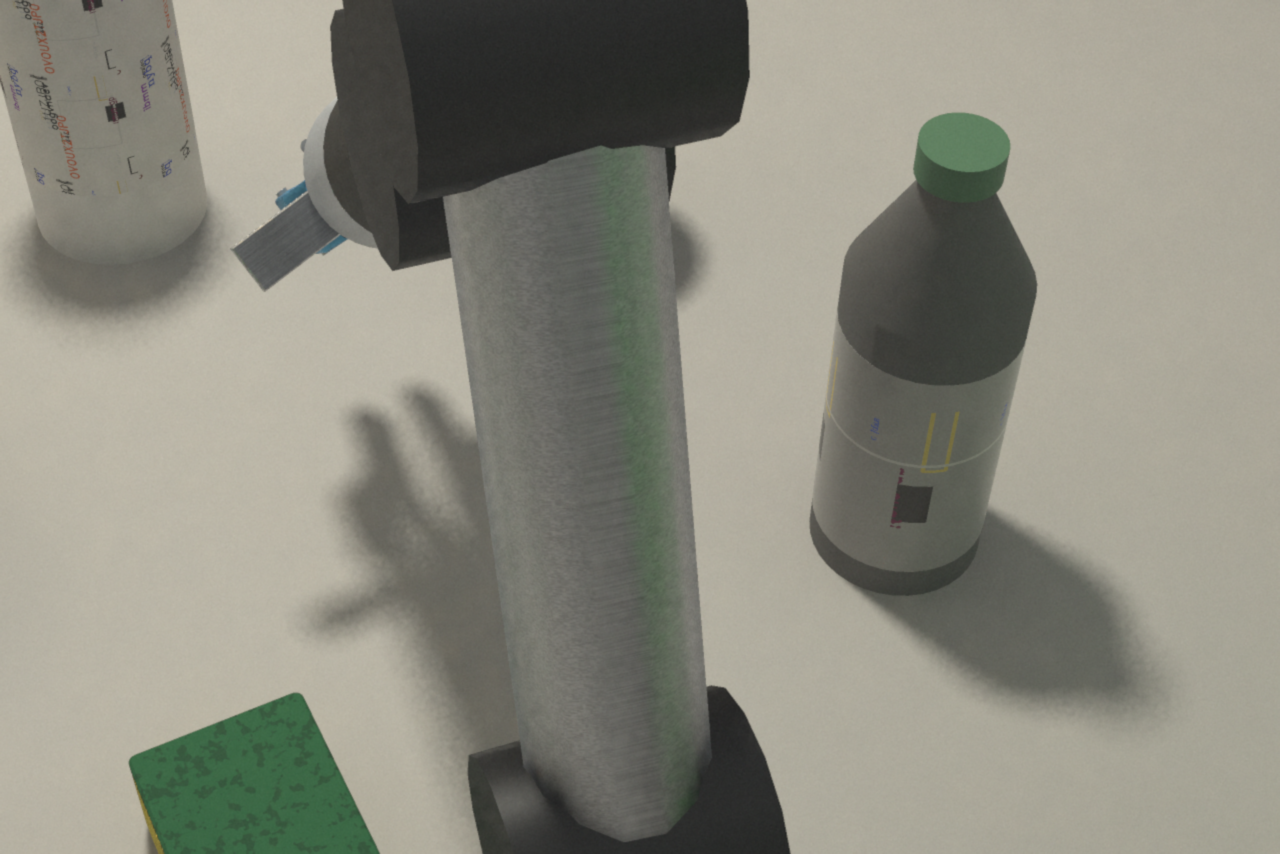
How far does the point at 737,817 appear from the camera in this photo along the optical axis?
1.768 ft

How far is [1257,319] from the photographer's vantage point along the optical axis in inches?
34.96

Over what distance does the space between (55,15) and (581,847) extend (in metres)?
0.437

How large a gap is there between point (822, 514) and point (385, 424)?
0.187 m

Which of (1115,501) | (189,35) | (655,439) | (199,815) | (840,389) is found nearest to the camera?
(655,439)

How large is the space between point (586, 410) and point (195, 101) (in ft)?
1.866

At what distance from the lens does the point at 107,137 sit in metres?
0.843

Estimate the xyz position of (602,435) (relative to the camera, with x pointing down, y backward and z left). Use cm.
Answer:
(0.2, -46.7, 0.9)

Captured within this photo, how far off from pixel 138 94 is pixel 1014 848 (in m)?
0.461

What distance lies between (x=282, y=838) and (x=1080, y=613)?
315 millimetres

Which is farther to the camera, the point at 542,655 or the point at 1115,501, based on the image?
the point at 1115,501

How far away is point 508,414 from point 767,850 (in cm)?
15.2

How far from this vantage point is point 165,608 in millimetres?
769

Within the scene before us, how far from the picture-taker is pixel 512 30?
1.331 feet

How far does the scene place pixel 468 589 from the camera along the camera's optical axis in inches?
30.63

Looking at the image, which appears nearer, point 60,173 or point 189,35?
point 60,173

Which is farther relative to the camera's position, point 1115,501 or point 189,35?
point 189,35

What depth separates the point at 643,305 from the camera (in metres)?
0.457

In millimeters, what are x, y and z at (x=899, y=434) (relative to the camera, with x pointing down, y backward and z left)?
(3, -715, -92)

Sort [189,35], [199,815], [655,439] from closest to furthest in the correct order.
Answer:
[655,439] < [199,815] < [189,35]

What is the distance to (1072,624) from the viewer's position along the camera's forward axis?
773 mm

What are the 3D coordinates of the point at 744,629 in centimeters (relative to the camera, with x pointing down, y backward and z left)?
(7.7, -76.8, -4.0)

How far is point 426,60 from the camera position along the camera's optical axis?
1.317ft
